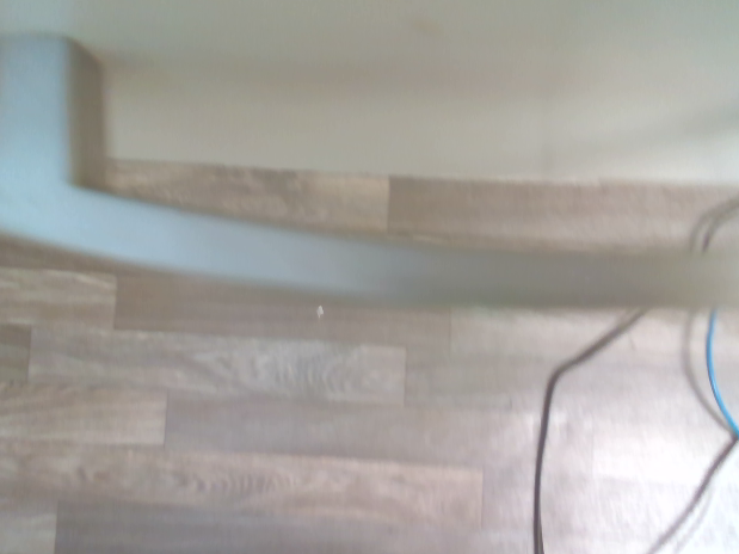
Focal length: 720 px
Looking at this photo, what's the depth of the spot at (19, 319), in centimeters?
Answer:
Close to 87.0 cm.
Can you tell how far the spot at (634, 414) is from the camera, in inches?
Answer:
33.0 in or so.
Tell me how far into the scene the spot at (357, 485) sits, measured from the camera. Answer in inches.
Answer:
I'd say 33.3 in.
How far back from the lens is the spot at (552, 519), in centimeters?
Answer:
Looks like 83.5 cm.
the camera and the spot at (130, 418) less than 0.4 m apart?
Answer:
No
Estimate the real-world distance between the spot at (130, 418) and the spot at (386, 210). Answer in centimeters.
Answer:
The distance is about 38.7 cm.
